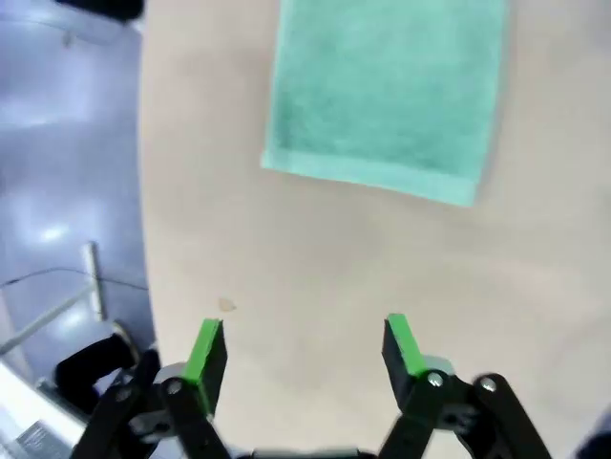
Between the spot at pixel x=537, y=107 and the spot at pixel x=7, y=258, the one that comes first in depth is the spot at pixel x=537, y=107.
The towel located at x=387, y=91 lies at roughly 24 cm from the camera.
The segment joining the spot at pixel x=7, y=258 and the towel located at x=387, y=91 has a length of 303 cm.
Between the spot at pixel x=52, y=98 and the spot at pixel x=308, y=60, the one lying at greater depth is the spot at pixel x=52, y=98.
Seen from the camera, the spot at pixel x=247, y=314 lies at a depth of 35 cm.
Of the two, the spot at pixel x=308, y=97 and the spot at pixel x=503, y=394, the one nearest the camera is the spot at pixel x=503, y=394.
